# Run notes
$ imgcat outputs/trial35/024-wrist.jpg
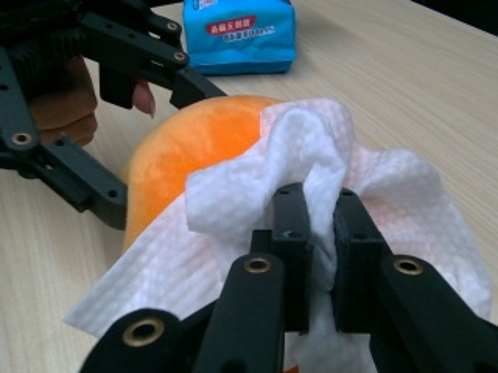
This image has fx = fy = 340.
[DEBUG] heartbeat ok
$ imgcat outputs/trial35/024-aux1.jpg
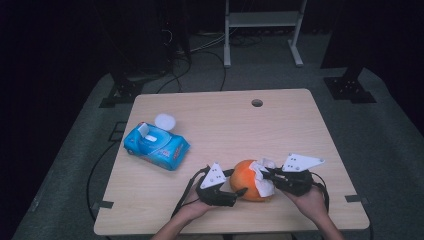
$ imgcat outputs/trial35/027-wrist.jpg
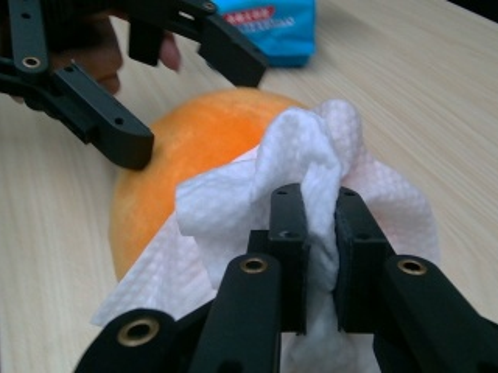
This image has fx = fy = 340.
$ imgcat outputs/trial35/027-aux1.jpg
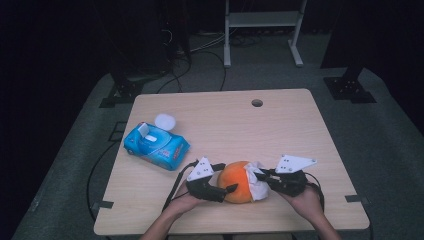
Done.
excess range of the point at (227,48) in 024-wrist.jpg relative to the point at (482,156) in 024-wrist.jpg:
7.0 centimeters
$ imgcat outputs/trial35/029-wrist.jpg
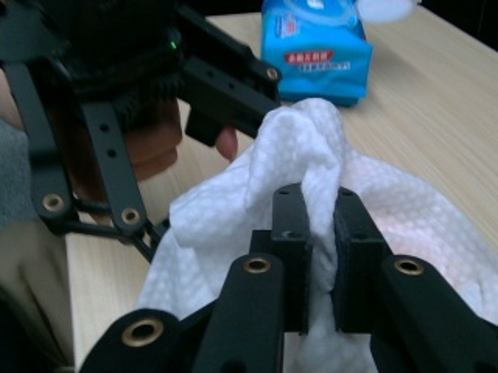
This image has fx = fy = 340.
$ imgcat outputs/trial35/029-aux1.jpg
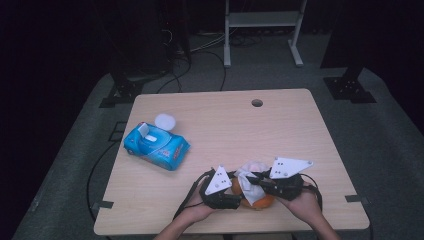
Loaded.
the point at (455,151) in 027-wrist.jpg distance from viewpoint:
26.5 centimeters
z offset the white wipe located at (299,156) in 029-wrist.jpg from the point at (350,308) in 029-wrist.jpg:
2.9 centimeters
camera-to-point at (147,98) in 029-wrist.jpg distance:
15.3 centimeters
